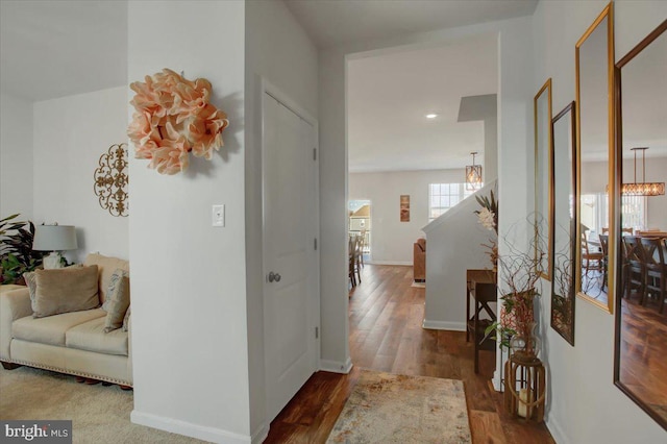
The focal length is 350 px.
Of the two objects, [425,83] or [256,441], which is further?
[425,83]

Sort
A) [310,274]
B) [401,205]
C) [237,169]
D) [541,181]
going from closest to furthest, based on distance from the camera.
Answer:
[237,169] < [541,181] < [310,274] < [401,205]

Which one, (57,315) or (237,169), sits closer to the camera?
(237,169)

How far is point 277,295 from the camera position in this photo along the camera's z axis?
7.20 feet

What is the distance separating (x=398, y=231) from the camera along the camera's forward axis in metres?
9.83

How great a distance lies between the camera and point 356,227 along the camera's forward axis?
10.7m

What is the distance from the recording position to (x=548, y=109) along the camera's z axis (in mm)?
2057

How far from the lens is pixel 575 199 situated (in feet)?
5.41

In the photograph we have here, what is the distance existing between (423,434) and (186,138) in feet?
6.92

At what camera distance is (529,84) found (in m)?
2.39

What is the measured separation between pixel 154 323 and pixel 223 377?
1.81 feet

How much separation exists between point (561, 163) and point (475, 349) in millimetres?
1713

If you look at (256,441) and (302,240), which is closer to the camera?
(256,441)

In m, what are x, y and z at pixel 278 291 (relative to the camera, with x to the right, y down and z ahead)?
(-0.35, 0.44, 2.21)

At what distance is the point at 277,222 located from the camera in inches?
86.4

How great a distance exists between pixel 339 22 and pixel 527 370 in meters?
2.61

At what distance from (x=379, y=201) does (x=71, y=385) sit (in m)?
8.29

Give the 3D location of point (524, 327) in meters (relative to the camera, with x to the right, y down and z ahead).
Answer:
(1.18, 0.65, 2.13)

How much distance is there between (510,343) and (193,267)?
2.00 m

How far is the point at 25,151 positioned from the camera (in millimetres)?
3932

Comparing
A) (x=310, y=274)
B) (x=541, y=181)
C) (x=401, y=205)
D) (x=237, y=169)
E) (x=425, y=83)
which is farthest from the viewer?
(x=401, y=205)

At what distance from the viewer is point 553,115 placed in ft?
6.48

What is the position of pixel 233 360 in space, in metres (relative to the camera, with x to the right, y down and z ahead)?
(-0.53, 0.74, 1.86)
